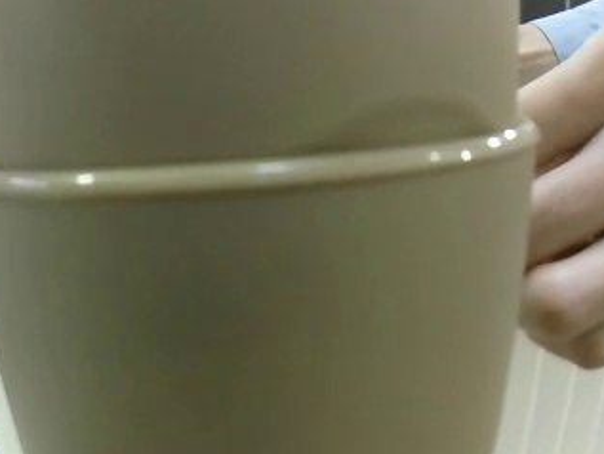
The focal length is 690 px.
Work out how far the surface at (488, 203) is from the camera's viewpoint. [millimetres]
Close to 68 mm.
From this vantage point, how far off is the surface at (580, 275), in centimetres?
14.3 cm, roughly.
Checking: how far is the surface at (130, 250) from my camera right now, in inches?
2.4 in.
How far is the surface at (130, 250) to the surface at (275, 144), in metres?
~0.016 m
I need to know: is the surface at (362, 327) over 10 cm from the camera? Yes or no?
No
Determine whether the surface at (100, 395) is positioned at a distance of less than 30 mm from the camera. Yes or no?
No
